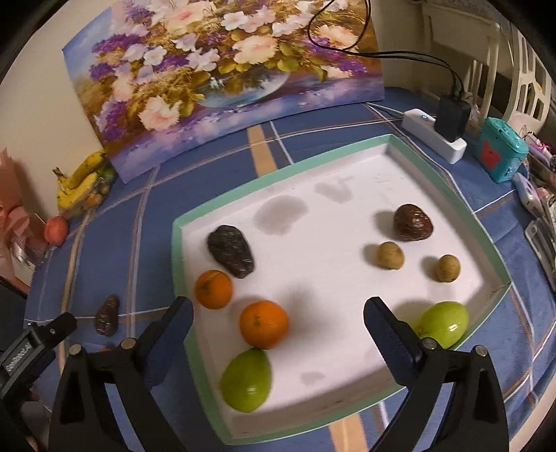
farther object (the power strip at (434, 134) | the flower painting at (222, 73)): The flower painting
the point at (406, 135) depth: 10.8 inches
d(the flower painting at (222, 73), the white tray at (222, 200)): 9.8 inches
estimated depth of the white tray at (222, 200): 9.0 inches
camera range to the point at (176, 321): 3.3 inches
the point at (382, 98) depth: 13.2 inches
